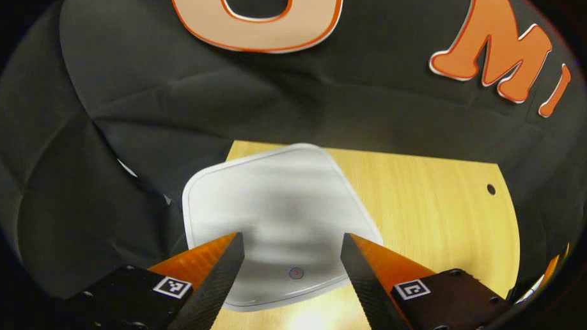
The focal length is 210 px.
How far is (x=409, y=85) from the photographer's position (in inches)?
13.02

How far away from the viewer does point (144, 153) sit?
0.530 m

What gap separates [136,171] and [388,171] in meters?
0.864

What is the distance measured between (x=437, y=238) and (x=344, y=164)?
42.0cm

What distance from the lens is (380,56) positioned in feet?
0.923

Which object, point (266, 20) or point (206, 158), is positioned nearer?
point (266, 20)

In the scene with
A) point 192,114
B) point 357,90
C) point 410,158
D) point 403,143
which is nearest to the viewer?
point 357,90

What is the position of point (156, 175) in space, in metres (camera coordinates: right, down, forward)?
(-0.494, 0.049, 0.625)

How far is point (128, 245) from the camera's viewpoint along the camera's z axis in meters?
0.479

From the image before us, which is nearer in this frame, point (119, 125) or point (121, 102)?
point (121, 102)

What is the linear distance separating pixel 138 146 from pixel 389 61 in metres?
0.695

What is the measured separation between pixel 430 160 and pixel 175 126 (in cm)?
87.1

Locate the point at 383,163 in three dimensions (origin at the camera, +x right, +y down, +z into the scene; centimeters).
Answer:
(31.1, -0.4, 65.7)

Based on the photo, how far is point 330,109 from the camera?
1.445 feet

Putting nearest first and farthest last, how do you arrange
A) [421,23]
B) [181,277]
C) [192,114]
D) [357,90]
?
1. [181,277]
2. [421,23]
3. [357,90]
4. [192,114]

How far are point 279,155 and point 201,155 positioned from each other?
46.4 cm

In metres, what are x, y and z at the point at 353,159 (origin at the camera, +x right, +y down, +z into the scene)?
(0.203, -0.020, 0.668)

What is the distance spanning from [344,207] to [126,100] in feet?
1.769

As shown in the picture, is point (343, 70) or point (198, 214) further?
point (343, 70)

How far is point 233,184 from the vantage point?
26.6cm

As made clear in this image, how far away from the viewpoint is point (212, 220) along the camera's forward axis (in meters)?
0.231

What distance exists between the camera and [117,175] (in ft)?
1.534

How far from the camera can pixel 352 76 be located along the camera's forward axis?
336 millimetres
